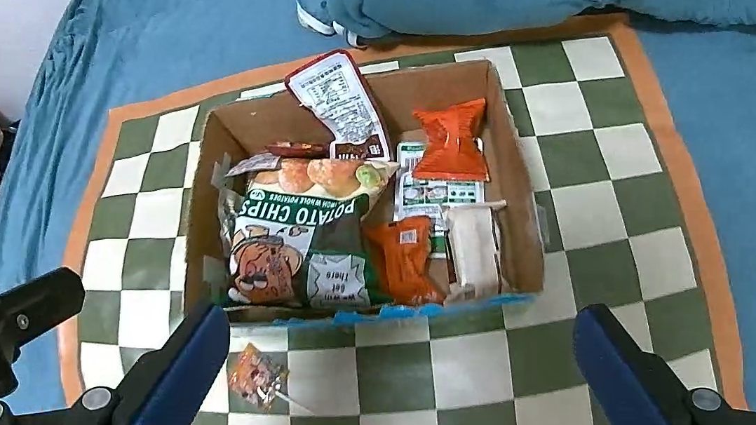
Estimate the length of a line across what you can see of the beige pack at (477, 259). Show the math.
Real size ≈ 9.6 cm
Endpoints: (473, 205), (481, 298)
Size in pixels = √((481 - 473)² + (298 - 205)²) = 93 px
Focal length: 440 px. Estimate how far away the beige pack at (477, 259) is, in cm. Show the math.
Distance from the camera = focal length · real size / size in pixels = 440 · 9.6 / 93 = 45.4 cm
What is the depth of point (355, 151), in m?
0.494
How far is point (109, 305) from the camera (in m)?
0.467
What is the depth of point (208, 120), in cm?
46.7
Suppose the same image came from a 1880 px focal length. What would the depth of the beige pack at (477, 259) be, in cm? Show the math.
Distance from the camera = focal length · real size / size in pixels = 1880 · 9.6 / 93 = 194.1 cm
